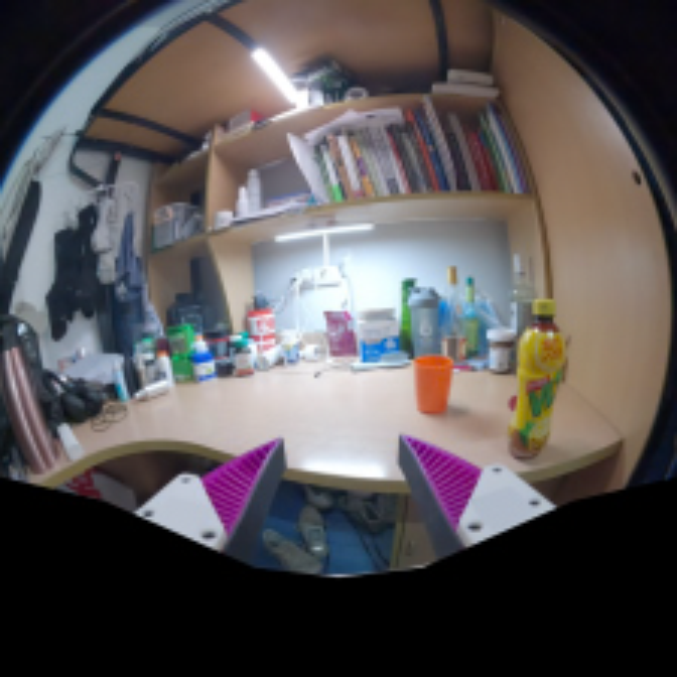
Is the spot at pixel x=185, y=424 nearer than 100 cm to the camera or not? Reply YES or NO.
YES
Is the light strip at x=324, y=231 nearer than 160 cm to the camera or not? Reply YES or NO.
YES
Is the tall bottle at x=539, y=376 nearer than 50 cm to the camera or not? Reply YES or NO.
YES
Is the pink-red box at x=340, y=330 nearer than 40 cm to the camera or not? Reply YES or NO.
NO
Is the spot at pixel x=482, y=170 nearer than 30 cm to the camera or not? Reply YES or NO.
NO
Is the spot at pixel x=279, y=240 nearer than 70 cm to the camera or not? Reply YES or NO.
NO
